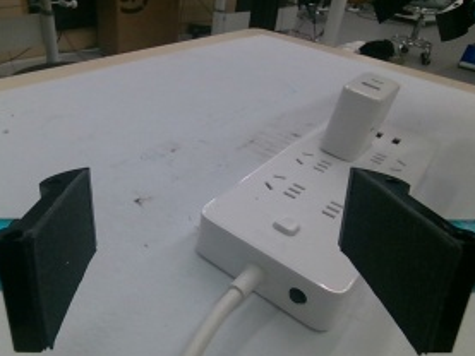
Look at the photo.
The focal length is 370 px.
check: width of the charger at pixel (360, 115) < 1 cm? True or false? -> False
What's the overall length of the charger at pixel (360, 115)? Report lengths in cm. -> 6.3
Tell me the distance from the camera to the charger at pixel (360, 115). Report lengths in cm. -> 24.9
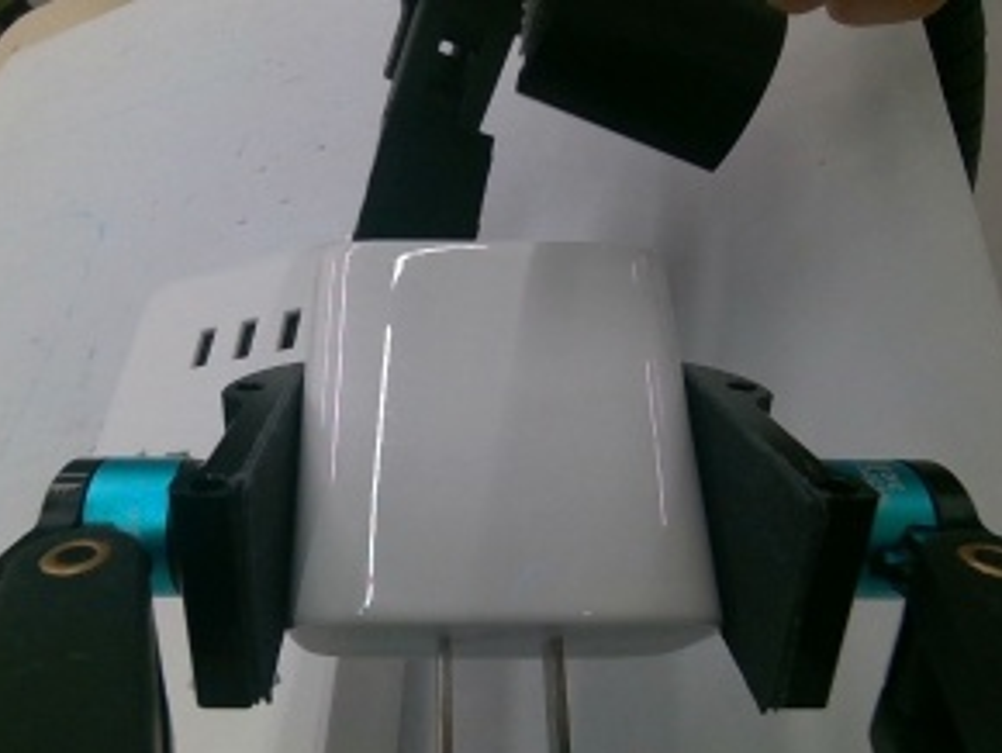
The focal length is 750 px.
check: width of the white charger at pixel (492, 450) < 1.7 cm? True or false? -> False
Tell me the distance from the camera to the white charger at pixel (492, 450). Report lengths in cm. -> 7.8
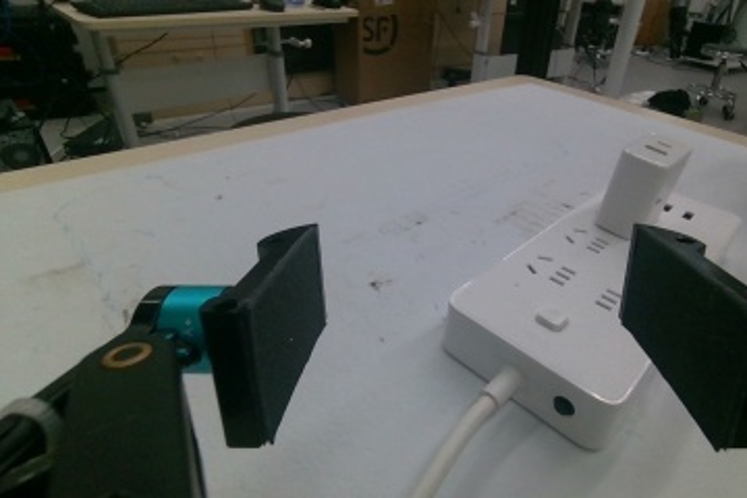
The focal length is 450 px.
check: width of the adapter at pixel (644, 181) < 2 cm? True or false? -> False
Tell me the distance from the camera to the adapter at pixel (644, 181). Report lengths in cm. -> 25.0
